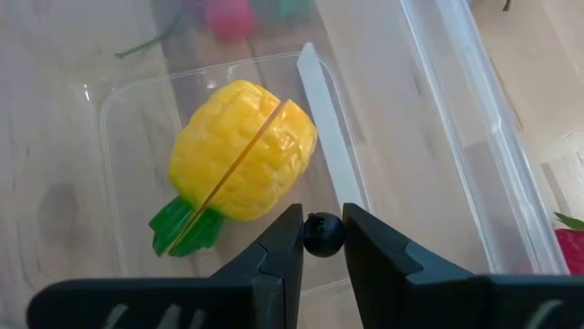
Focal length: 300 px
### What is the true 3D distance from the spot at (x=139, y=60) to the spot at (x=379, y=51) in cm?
Roughly 12.8 centimeters

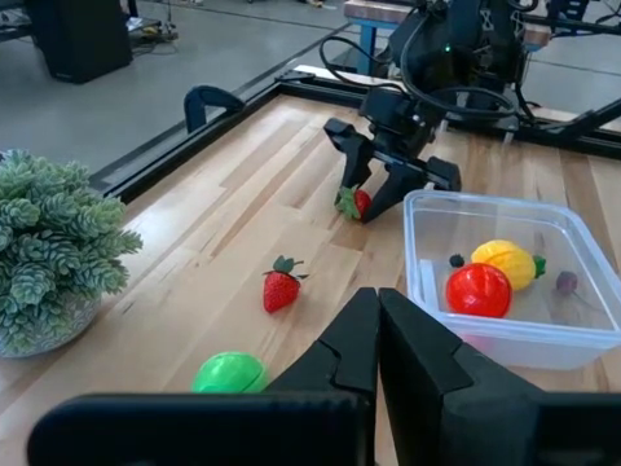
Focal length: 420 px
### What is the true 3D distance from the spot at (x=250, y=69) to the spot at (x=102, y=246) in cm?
Roughly 360.5 centimeters

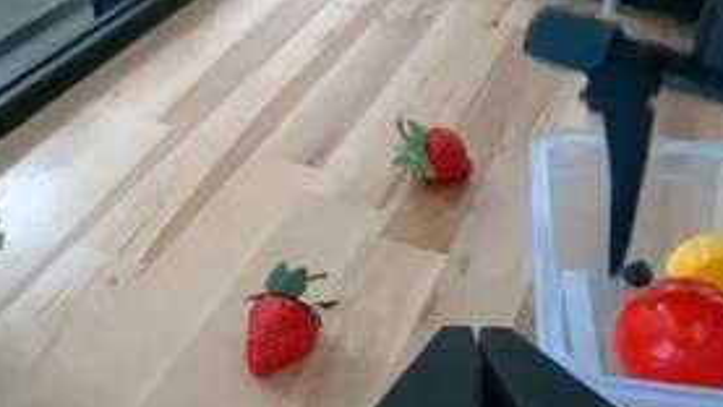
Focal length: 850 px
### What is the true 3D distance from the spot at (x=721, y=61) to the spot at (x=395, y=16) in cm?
Roughly 39.2 centimeters

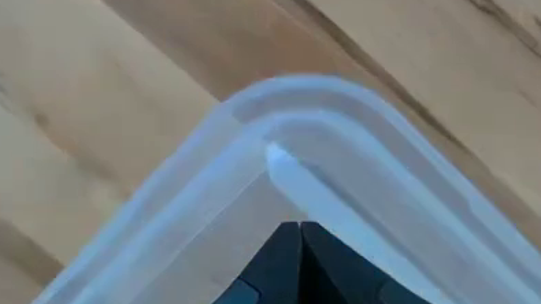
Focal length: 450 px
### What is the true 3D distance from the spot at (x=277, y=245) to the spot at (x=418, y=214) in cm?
Roughly 8.5 centimeters

